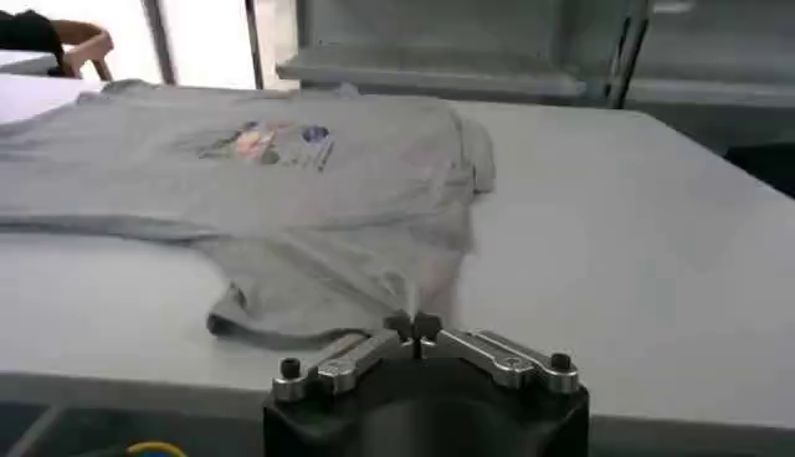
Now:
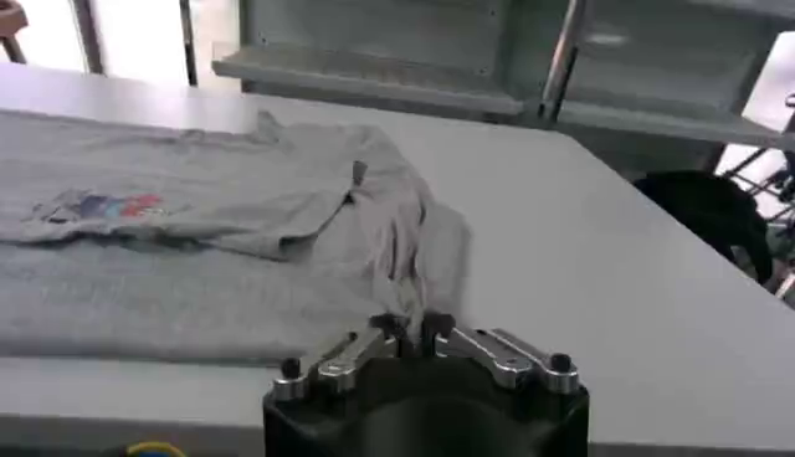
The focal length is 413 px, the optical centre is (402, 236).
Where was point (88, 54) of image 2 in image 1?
[163, 68]
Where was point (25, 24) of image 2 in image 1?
[111, 47]
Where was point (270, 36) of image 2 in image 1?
[327, 37]
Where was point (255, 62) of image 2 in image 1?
[313, 63]
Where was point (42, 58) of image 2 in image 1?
[126, 77]
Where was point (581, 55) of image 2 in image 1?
[651, 28]
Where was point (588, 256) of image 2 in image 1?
[684, 237]
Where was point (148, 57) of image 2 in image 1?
[214, 67]
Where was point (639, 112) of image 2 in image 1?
[718, 85]
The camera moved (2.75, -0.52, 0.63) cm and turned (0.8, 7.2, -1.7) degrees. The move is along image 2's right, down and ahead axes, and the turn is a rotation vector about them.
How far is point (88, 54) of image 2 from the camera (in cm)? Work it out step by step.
Match in image 1: (163, 68)
Lens distortion: small
Without the rotation = (163, 68) rotated by (-0.8, -7.2, 1.7) degrees = (95, 52)
Disparity in x = 95 - 88 = 7 px, too small to triangulate
Depth ≈ 167.7 cm
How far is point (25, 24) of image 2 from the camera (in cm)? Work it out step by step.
Match in image 1: (111, 47)
Lens distortion: small
Without the rotation = (111, 47) rotated by (-0.8, -7.2, 1.7) degrees = (34, 24)
Disparity in x = 34 - 25 = 9 px, too small to triangulate
Depth ≈ 140.7 cm
